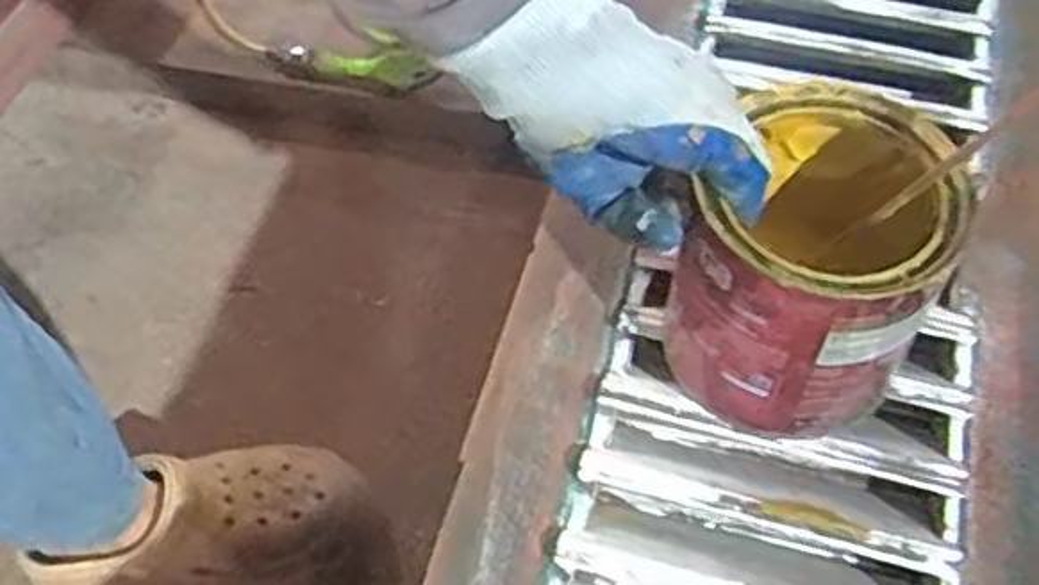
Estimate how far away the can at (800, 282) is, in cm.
50.0
